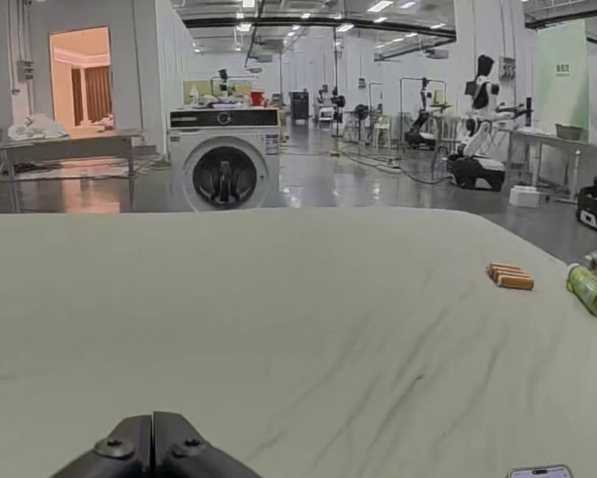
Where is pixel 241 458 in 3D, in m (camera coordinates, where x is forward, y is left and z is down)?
(0.342, 0.040, 0.197)

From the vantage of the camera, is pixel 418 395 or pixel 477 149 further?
pixel 477 149

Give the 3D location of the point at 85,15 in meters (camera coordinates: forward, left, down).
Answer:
(5.816, 3.383, -3.937)

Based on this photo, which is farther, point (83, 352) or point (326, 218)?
point (326, 218)

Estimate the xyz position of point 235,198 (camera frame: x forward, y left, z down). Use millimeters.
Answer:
(2325, 348, -231)

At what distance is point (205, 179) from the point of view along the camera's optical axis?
7.391 feet

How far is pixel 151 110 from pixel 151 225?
20.713 feet

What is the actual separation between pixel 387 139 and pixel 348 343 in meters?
7.99

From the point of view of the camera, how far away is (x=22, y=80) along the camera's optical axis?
18.422 ft

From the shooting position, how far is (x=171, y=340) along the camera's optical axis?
514 millimetres

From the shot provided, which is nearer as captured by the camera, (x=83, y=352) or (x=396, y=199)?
(x=83, y=352)

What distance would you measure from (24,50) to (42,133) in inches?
209.05

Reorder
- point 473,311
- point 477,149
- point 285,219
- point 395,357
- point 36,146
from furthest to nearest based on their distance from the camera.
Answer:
point 477,149 > point 36,146 > point 285,219 > point 473,311 > point 395,357

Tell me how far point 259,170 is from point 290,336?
1.78 m

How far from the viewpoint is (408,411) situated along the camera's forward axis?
1.378 feet

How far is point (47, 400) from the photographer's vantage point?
36.4 cm

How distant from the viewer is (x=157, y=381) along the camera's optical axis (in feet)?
1.42

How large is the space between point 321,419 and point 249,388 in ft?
0.29

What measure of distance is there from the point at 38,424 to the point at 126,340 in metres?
0.18

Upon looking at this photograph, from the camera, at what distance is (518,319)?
0.63m

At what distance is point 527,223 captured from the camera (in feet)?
11.88

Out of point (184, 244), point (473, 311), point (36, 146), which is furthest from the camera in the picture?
point (36, 146)

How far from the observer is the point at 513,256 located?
35.97 inches
